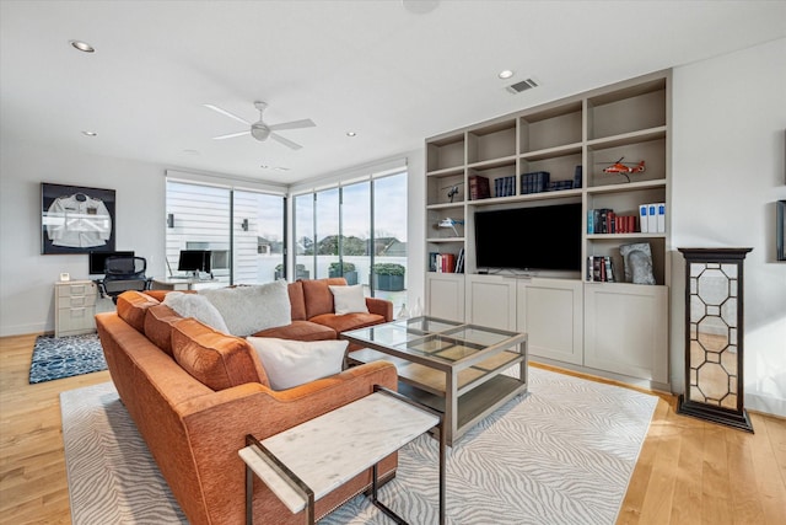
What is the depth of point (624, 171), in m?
3.17
